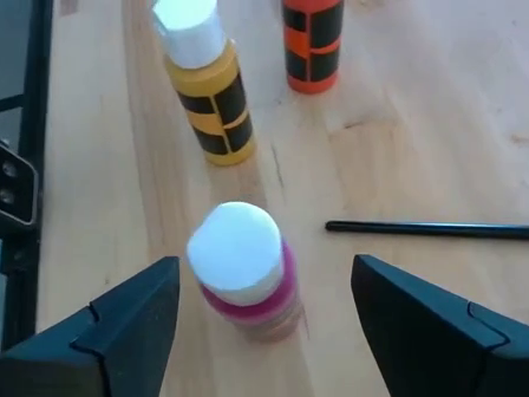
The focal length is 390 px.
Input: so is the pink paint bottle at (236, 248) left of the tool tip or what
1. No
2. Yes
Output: 2.
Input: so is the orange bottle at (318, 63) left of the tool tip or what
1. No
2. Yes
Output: 1.
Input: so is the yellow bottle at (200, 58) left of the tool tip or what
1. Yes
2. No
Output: 1.
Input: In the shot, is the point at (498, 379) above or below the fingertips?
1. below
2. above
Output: 1.
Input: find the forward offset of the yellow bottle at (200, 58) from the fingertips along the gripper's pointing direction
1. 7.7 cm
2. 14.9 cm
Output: 1.
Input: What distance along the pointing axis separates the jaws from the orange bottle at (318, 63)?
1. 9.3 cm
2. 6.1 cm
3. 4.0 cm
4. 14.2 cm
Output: 4.
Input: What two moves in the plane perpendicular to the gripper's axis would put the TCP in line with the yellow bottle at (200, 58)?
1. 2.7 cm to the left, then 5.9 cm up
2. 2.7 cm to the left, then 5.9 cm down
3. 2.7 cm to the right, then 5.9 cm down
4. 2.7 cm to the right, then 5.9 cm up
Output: 1.
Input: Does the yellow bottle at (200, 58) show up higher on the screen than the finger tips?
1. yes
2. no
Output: 1.
